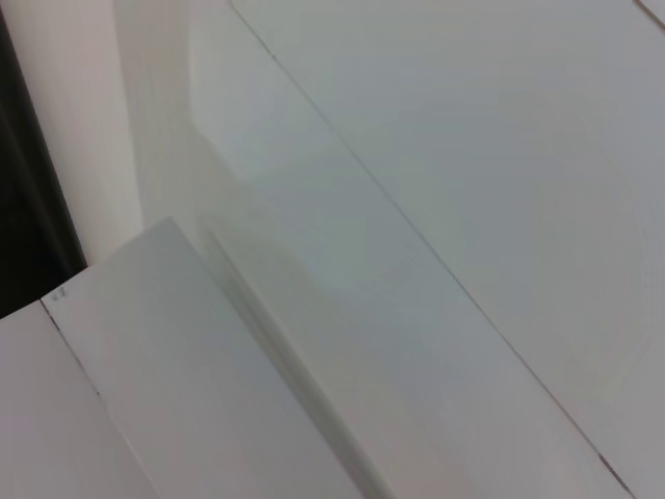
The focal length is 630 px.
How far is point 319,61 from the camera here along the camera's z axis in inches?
28.37

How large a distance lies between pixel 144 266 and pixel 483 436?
817 millimetres

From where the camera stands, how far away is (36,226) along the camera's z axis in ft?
8.351

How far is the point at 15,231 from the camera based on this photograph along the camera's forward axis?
2512mm

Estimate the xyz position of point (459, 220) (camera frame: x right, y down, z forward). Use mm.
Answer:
(128, -33, 667)

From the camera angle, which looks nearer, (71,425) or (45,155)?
(71,425)

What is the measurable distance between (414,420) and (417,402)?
56mm

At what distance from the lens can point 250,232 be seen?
1177 mm

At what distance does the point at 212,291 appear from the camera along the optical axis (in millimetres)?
1361

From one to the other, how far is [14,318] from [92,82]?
568 millimetres

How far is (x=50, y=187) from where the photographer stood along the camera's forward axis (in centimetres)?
239.7

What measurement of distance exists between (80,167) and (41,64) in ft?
1.198

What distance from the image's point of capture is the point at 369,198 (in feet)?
2.571

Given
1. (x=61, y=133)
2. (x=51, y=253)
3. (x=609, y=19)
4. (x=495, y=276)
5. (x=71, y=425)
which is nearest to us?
(x=609, y=19)

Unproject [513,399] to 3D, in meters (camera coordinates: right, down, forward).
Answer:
(0.208, 0.177, 0.756)

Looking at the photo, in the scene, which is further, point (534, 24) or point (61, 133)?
point (61, 133)

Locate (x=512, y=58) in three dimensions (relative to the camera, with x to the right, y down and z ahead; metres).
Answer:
(0.140, -0.156, 0.510)

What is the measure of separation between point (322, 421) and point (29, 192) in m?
1.643

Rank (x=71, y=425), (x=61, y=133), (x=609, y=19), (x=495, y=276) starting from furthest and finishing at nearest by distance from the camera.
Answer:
(x=61, y=133) > (x=71, y=425) > (x=495, y=276) > (x=609, y=19)

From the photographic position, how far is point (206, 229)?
1.382 metres

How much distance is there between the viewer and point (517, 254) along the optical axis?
2.038 feet

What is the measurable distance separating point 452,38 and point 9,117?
1.959 metres

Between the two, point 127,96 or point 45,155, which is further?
point 45,155
